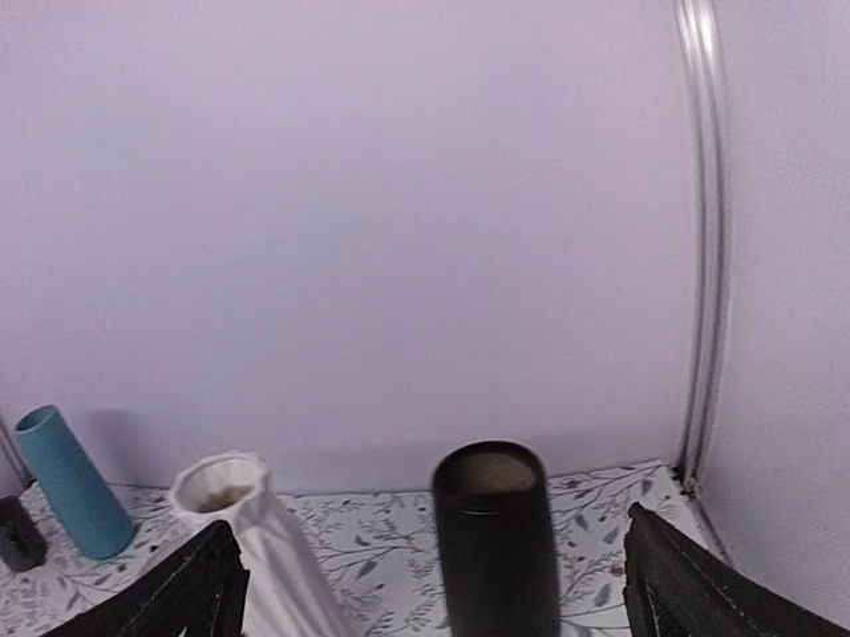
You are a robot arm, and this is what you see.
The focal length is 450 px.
Q: Seen from the camera, does reaching the black cylinder at (498,544) from its left put the hand between the white vase at (253,544) and the black cylinder at (498,544)?
Options: no | yes
A: yes
Q: If the image were rotated 180 degrees, which side of the white vase at (253,544) would the black cylinder at (498,544) be on, left or right?
Options: right | left
A: left
